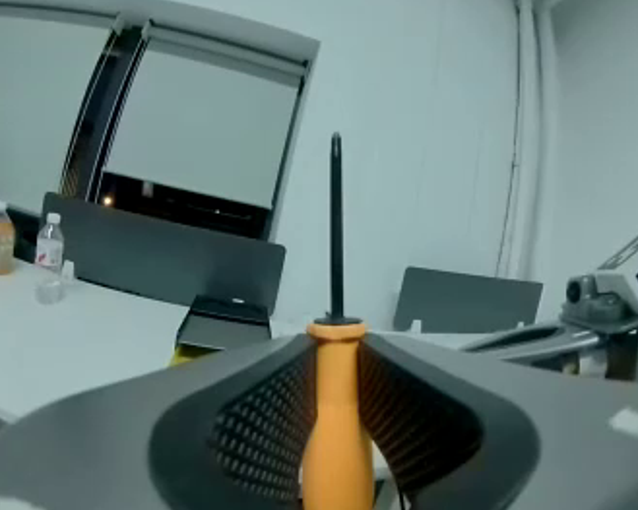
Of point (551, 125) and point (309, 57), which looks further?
point (551, 125)

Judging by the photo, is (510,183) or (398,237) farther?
(510,183)

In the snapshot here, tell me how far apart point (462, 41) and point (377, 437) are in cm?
160.1

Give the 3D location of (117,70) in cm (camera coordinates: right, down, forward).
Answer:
(-84.9, -70.9, 91.2)

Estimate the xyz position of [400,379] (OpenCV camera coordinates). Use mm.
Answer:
(26, 41, 93)

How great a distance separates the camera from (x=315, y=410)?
12.0cm

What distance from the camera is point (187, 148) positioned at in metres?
1.053

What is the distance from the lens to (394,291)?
1.156m

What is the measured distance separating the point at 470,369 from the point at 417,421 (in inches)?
0.86

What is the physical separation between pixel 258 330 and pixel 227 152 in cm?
72.8

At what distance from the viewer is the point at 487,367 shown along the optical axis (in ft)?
0.270

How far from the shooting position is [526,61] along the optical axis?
112.8 centimetres

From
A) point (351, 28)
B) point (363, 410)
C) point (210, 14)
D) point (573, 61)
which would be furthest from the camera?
point (573, 61)

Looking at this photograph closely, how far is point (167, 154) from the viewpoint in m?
1.040

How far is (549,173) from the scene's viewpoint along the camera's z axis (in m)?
1.176

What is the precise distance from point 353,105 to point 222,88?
555mm

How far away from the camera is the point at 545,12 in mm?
1109
